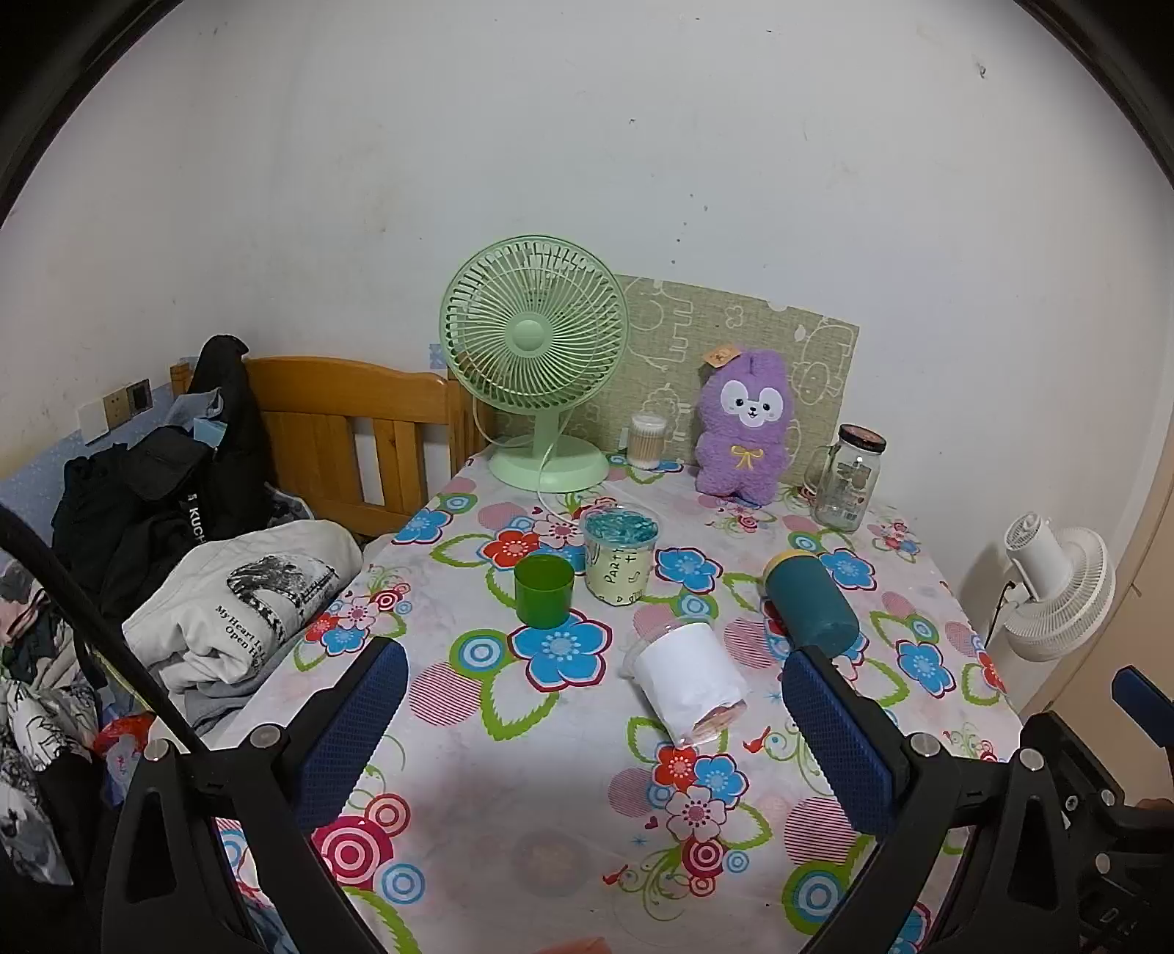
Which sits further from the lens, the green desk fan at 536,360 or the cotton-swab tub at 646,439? The cotton-swab tub
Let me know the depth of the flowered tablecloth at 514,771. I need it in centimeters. Roughly 26.1 cm
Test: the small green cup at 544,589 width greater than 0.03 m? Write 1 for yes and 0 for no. 1
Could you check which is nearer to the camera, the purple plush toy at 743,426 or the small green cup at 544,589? The small green cup
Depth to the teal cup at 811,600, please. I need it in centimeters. Roughly 36.6 cm
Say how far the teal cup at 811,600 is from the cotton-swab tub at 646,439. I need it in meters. Roughly 0.376 m
